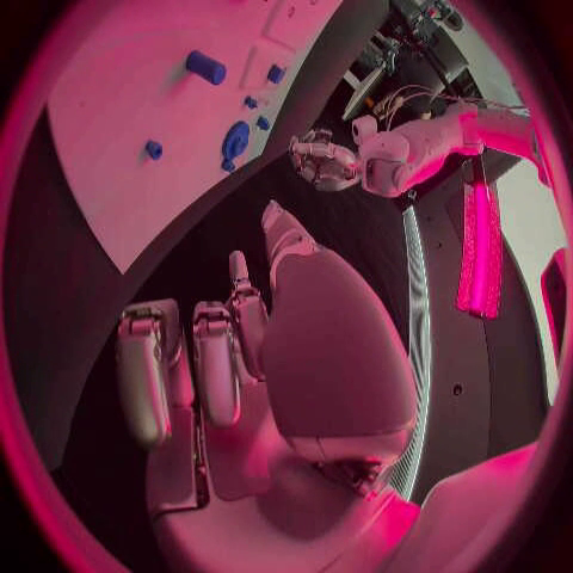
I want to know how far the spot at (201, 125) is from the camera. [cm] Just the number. 15.1
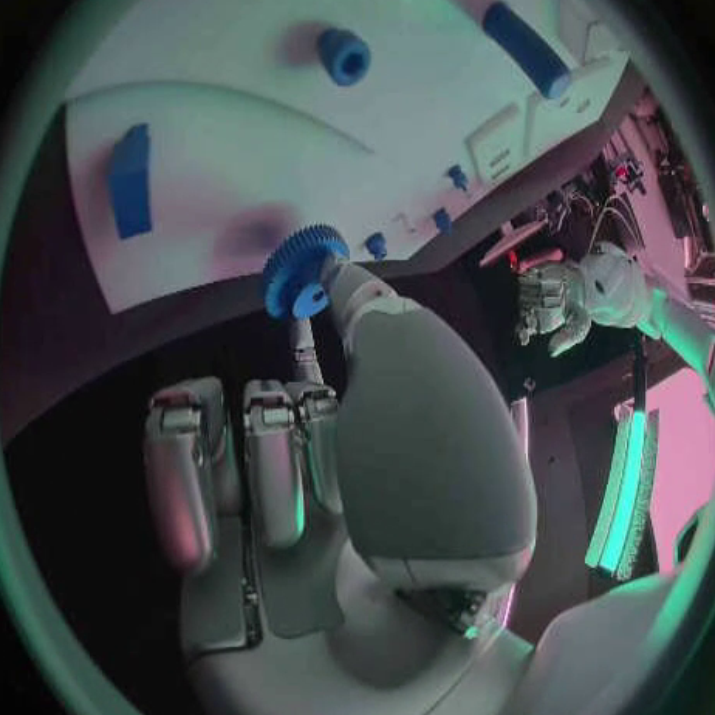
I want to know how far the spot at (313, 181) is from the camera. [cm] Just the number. 10.7
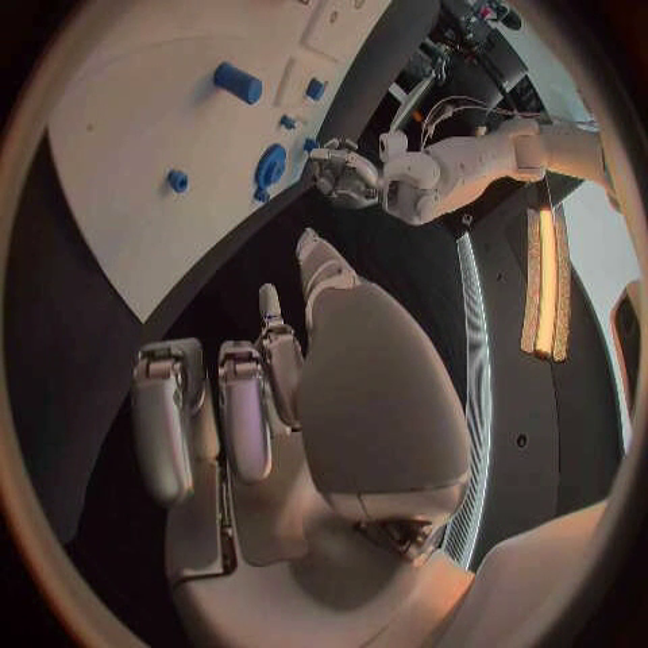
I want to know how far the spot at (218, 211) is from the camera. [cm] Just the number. 20.3
